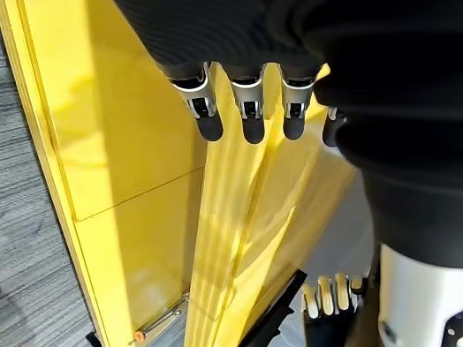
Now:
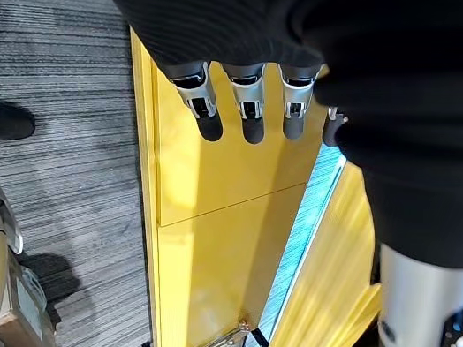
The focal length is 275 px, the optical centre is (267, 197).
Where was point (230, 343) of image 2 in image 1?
[176, 313]
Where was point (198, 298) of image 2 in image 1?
[134, 281]
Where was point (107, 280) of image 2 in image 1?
[30, 282]
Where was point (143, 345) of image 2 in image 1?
[87, 336]
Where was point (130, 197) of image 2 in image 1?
[36, 195]
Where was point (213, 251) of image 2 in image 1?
[141, 235]
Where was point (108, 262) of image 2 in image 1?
[27, 265]
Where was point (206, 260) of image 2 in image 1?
[135, 245]
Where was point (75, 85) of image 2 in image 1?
out of view
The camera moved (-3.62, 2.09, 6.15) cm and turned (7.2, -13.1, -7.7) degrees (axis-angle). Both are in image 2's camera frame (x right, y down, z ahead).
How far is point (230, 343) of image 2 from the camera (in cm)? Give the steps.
In image 1: (176, 313)
Lens distortion: small
Without the rotation = (176, 313) rotated by (-7.2, 13.1, 7.7) degrees = (222, 339)
Shift in x = 222 − 230 = -8 px, too small to triangulate
Depth by eye ≈ 98.0 cm
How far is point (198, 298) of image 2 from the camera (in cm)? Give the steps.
In image 1: (134, 281)
Lens distortion: small
Without the rotation = (134, 281) rotated by (-7.2, 13.1, 7.7) degrees = (190, 297)
Shift in x = 190 − 198 = -8 px, too small to triangulate
Depth by eye ≈ 73.0 cm
